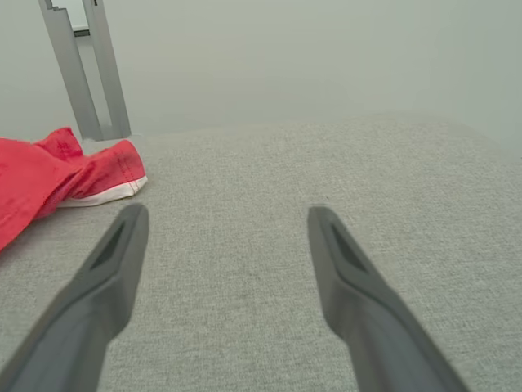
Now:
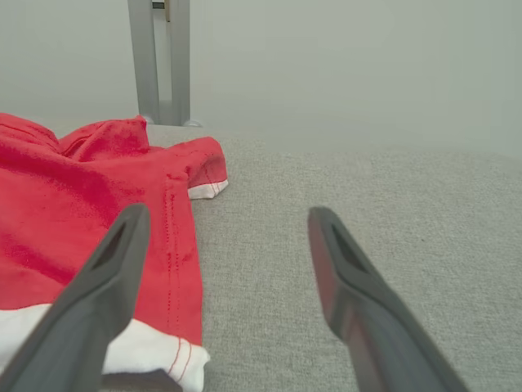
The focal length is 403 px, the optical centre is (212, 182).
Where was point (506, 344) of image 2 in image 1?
[399, 271]
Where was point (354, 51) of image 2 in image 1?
[271, 44]
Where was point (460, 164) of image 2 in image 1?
[367, 127]
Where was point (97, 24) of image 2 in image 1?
[23, 58]
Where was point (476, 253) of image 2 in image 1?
[376, 199]
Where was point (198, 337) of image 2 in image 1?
hidden
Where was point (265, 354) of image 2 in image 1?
[182, 320]
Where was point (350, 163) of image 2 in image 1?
[265, 143]
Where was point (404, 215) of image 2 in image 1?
[312, 179]
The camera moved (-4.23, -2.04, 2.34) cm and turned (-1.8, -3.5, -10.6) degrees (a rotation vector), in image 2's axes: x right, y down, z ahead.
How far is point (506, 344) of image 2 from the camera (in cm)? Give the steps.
Same point in image 1: (399, 271)
Lens distortion: too large to triangulate
Depth by eye ≈ 21.2 cm
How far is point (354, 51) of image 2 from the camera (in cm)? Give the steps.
Same point in image 1: (271, 44)
Lens distortion: small
Corrected for the turn = (271, 44) rotated by (1.8, 3.5, 10.6) degrees = (323, 44)
Shift in x = 323 - 354 = -31 px
Pixels from centre = 323 - 212 = 111 px
Depth = (focal length * move right - pixels from centre * move ahead) / shift = (403 * (-4.23) - 111 * 2.34) / (-31) = (-1704.69 - 259.74) / (-31) = -1964.43 / (-31) = 63.4 cm
